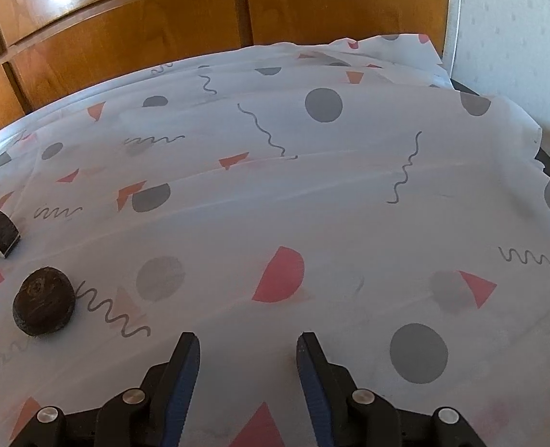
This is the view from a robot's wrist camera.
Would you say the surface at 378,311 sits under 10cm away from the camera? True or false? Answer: False.
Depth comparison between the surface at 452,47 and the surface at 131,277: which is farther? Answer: The surface at 452,47.
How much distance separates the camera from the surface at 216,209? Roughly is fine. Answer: Approx. 19cm.
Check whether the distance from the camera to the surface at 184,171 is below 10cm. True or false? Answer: False.
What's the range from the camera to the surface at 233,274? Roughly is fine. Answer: Approx. 15cm.
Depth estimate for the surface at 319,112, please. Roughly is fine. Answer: Approx. 24cm.
